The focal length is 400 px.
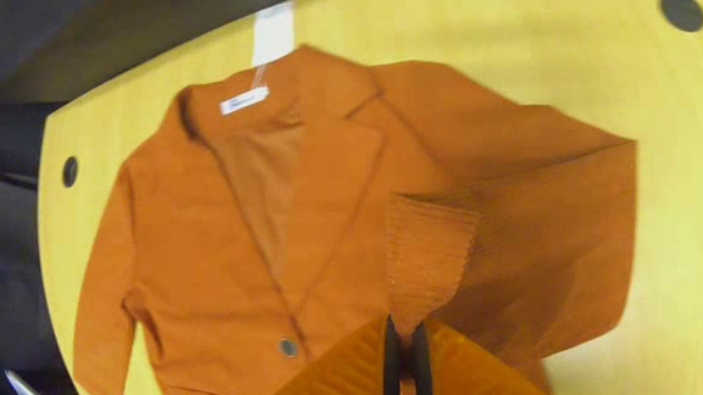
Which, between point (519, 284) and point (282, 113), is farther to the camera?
point (282, 113)

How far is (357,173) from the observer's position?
33.0cm

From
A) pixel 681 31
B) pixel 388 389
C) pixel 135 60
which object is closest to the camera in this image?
pixel 388 389

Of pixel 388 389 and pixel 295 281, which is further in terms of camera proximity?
pixel 295 281

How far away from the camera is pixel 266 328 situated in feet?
1.142

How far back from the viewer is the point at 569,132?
285 mm

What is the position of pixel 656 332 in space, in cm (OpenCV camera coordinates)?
(24.4, 14.1, 23.8)

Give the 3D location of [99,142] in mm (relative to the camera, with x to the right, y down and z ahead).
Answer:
(-399, -80, 519)

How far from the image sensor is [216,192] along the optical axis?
0.395 m

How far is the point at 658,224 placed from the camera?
0.251 meters

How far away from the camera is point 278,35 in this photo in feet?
1.366

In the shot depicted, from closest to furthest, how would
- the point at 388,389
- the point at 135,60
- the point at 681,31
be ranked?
the point at 388,389
the point at 681,31
the point at 135,60

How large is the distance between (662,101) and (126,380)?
74.2 centimetres

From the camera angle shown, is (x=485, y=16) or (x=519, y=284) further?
(x=485, y=16)

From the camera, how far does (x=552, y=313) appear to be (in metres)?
0.266

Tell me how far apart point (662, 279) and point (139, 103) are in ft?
2.142

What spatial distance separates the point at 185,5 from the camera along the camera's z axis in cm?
36.7

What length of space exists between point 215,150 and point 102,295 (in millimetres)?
294

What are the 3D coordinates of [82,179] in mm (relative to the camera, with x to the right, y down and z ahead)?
(-437, -13, 526)

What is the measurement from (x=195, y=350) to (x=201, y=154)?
0.247 metres

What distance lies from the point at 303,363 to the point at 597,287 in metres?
0.261

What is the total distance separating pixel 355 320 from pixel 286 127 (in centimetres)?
21.5

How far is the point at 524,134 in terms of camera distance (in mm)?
295
